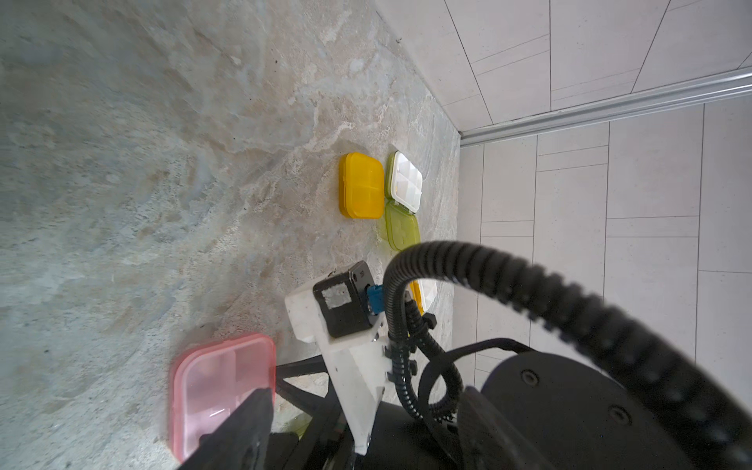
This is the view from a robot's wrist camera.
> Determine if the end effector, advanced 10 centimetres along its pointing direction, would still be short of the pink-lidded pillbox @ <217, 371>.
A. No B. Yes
A
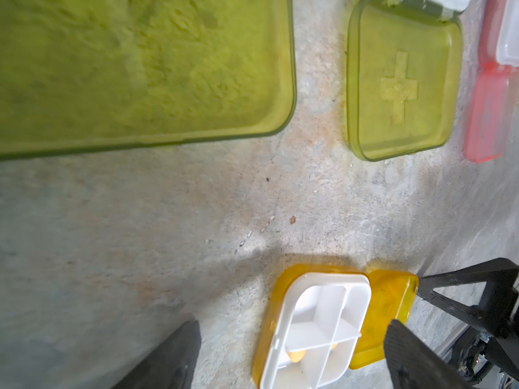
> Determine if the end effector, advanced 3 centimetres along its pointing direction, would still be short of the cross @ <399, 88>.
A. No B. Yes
B
